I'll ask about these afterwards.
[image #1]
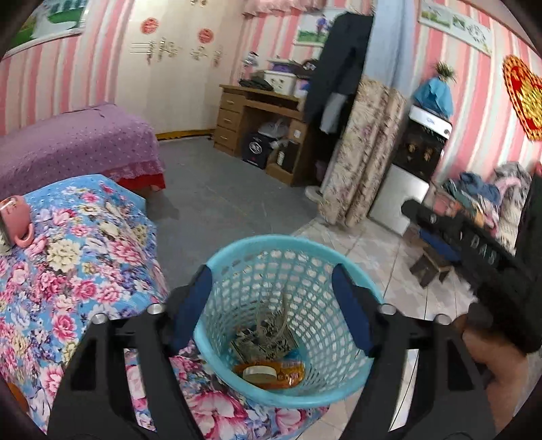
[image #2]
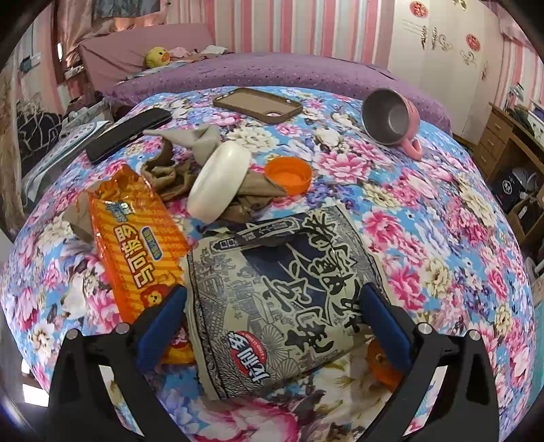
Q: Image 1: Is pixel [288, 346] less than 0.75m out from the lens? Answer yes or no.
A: Yes
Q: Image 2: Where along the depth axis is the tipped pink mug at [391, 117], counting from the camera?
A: The camera is 0.222m from the tipped pink mug at [391, 117].
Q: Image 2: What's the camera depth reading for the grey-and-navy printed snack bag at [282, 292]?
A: Roughly 0.103m.
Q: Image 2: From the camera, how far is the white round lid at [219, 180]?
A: Roughly 0.117m from the viewpoint.
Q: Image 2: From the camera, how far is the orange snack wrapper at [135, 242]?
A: I'd estimate 0.125m.
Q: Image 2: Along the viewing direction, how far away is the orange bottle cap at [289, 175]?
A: It's roughly 0.174m from the lens.
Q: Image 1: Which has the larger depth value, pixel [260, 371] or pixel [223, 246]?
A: Pixel [223, 246], I'd say.
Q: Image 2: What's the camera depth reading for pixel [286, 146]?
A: Depth: 0.221m.
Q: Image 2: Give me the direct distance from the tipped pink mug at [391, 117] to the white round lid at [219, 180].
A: Around 0.248m.
